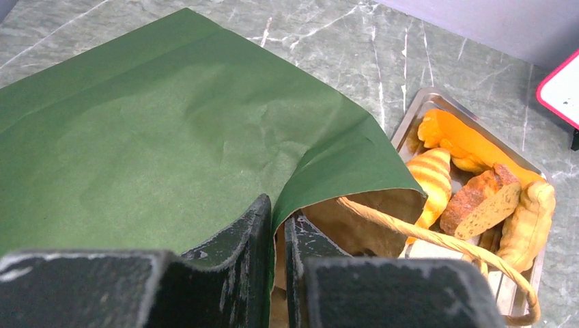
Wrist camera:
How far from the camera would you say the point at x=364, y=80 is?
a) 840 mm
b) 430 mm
b

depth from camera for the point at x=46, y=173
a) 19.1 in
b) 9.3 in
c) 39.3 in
b

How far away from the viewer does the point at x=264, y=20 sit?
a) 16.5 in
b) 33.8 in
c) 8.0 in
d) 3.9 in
a

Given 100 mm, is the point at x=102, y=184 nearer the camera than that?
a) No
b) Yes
a

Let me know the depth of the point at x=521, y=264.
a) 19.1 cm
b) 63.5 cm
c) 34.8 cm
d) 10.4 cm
c

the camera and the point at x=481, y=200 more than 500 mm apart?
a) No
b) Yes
a

